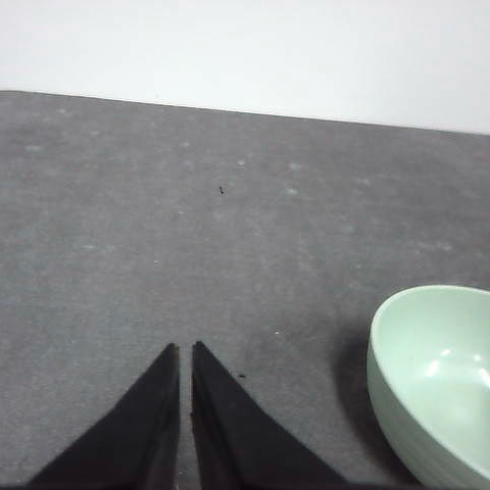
The green bowl at (445, 377) sits 22.5 cm from the gripper's fingertips.
